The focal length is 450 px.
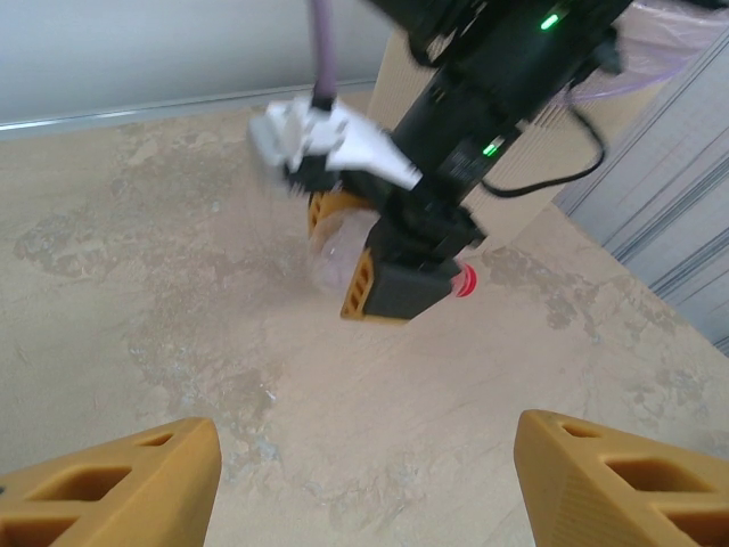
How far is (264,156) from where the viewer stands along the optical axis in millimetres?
202

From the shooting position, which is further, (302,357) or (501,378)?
(501,378)

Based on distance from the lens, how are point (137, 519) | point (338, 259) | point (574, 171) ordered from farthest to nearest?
1. point (574, 171)
2. point (338, 259)
3. point (137, 519)

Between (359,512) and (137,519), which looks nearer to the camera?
(137,519)

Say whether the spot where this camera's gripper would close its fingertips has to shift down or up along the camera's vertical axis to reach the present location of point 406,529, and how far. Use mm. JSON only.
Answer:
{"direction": "down", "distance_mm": 159}

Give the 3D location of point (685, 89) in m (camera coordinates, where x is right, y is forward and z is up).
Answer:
(0.432, 0.584, 0.241)

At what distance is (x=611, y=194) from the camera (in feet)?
2.273

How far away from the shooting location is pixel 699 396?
52.3 cm

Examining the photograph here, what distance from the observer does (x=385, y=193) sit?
0.235 m

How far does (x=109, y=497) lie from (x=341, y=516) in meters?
0.299

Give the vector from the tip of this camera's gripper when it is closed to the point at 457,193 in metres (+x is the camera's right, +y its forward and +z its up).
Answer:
(0.052, 0.149, 0.076)

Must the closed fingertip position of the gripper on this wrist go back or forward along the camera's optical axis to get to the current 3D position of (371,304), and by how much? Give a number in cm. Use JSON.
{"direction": "forward", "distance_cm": 15.6}

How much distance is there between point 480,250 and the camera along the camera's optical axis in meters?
0.548

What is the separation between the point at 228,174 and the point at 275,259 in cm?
12.9

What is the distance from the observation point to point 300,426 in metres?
0.353

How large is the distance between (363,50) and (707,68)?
508 mm

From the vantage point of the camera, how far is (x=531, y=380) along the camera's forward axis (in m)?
0.457

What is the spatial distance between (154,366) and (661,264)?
2.323 feet

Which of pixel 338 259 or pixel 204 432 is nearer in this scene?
pixel 204 432

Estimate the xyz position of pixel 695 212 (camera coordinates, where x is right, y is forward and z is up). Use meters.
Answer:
(0.473, 0.619, 0.082)

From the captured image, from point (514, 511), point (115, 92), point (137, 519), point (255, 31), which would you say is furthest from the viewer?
point (255, 31)

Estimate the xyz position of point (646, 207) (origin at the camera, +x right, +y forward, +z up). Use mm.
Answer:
(431, 662, 94)

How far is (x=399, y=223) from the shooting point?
231 millimetres

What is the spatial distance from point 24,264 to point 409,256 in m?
0.330

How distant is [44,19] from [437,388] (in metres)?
0.565

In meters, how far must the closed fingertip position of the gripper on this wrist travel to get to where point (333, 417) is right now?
0.287

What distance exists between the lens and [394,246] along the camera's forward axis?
232mm
